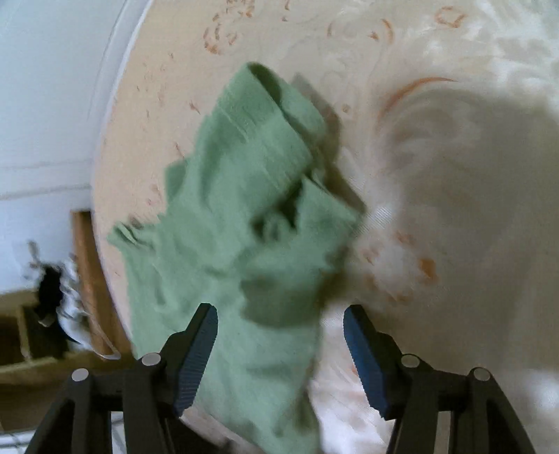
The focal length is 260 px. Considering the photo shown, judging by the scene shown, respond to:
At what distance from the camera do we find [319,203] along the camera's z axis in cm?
9.2

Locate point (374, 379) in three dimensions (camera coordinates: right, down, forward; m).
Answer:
(0.025, 0.038, 0.062)

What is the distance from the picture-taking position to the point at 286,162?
0.301 feet

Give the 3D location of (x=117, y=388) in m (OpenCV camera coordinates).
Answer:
(-0.044, 0.038, 0.049)

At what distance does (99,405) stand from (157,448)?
26 mm

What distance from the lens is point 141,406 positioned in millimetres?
42

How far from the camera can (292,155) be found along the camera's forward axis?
9.1 centimetres

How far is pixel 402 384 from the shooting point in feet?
0.186

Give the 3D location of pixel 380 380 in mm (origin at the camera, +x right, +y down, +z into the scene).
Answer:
(25, 37, 59)

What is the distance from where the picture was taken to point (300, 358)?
0.436 feet

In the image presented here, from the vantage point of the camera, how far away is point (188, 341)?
0.069 metres

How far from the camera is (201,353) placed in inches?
2.91

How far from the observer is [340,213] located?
0.299 feet
